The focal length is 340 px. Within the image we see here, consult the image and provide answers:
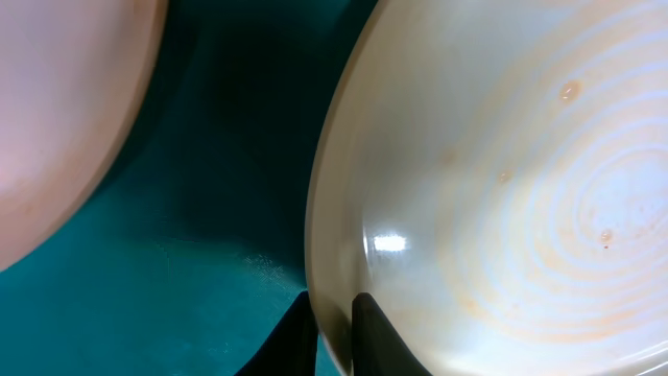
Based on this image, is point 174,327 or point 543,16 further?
point 174,327

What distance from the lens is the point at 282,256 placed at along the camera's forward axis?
0.10 metres

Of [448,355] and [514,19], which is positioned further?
[448,355]

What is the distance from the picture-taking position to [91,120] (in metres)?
0.08

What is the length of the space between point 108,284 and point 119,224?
2.1 centimetres

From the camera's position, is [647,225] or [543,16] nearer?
[543,16]

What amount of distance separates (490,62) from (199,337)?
0.12 meters

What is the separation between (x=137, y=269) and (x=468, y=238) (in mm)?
96

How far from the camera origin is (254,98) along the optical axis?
0.08m

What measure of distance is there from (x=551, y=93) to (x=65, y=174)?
0.401 ft

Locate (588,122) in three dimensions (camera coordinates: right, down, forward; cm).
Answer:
(6.8, -1.8, 9.0)

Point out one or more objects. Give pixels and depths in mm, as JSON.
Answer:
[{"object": "tray", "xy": [209, 209], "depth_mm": 92}, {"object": "white plate", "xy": [501, 209], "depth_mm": 96}]

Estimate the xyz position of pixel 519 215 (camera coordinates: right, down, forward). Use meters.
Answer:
(0.053, 0.008, 0.098)

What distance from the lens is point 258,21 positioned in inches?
2.97

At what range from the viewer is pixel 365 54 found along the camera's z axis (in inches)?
3.03

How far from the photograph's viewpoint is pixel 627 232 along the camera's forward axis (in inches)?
4.10

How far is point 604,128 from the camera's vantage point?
0.09m

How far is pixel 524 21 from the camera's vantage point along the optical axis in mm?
79
